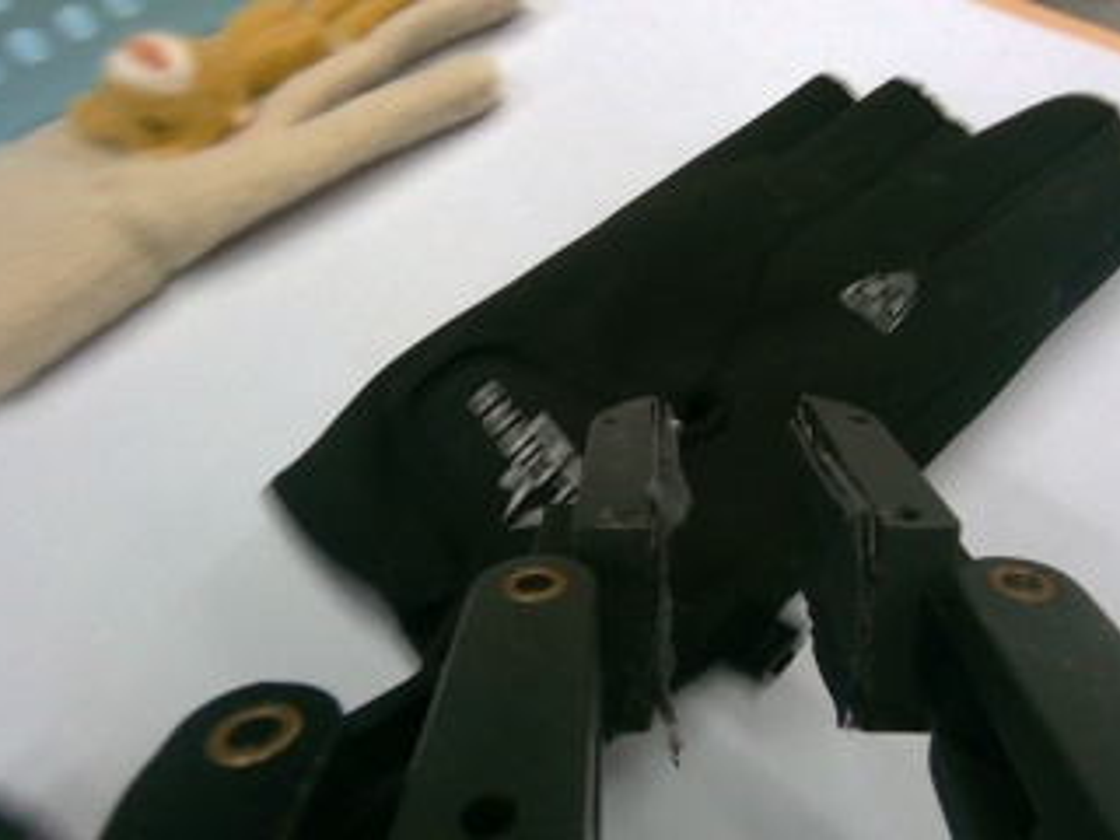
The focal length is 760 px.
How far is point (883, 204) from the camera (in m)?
0.174
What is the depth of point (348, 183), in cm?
21.5
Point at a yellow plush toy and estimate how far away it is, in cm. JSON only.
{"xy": [176, 92], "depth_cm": 19.9}
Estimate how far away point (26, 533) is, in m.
0.166
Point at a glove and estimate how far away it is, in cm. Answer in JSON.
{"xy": [64, 222], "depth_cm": 18.9}
